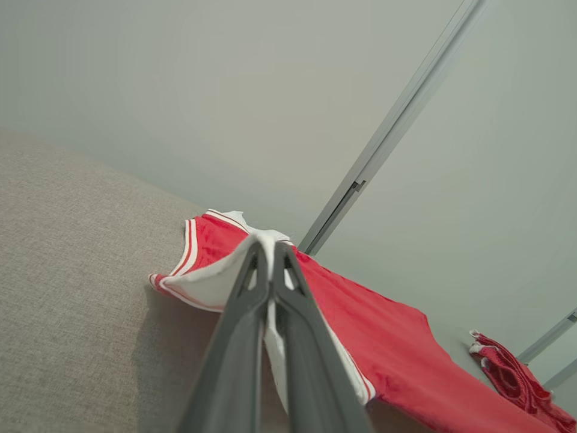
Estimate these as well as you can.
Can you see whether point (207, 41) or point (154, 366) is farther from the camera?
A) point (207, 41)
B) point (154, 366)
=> A
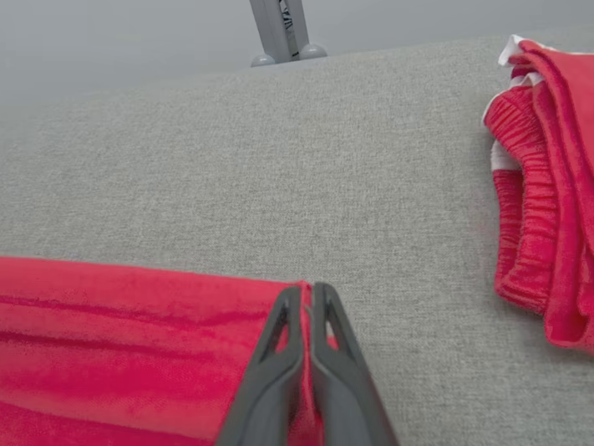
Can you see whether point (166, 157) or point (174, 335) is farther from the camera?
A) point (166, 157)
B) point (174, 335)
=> A
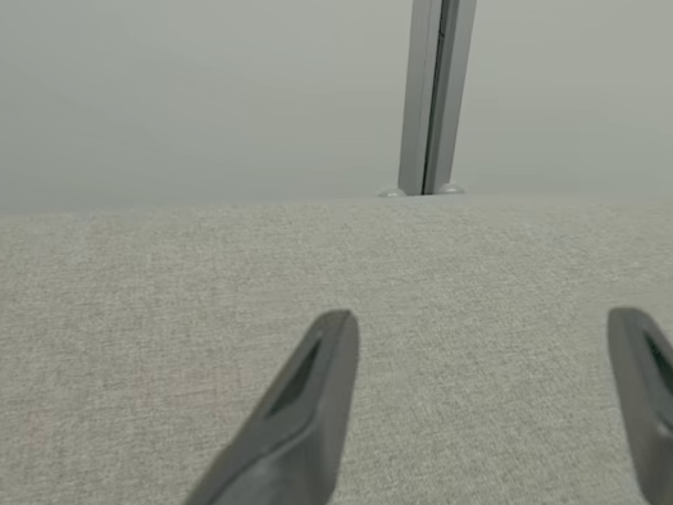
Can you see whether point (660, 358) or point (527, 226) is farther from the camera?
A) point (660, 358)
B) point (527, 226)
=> B
